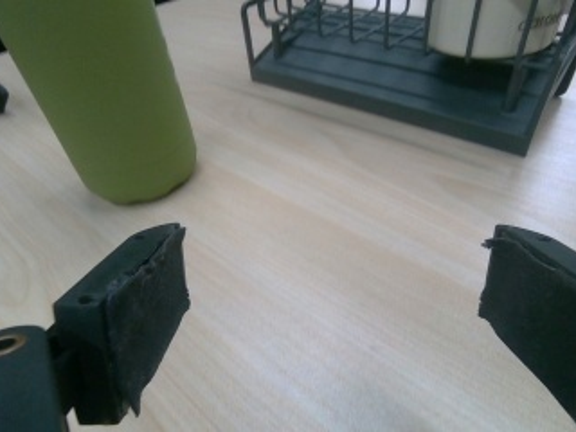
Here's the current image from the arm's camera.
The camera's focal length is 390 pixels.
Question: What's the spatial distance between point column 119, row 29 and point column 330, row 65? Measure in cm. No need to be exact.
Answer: 18 cm.

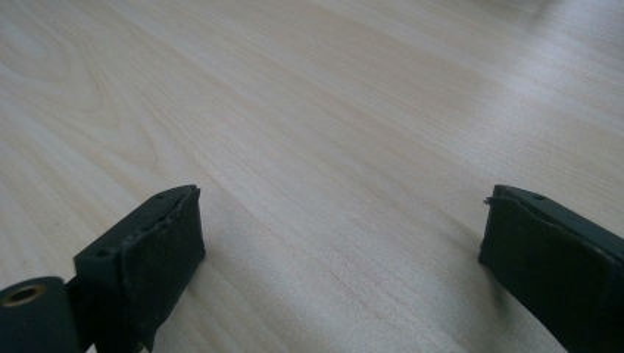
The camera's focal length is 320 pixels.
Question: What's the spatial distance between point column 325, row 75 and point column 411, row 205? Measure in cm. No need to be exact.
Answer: 7 cm.

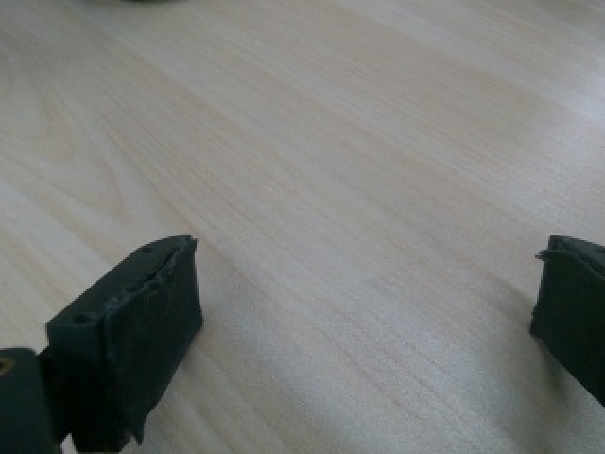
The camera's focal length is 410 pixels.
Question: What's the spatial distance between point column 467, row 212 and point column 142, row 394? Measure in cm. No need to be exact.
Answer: 10 cm.

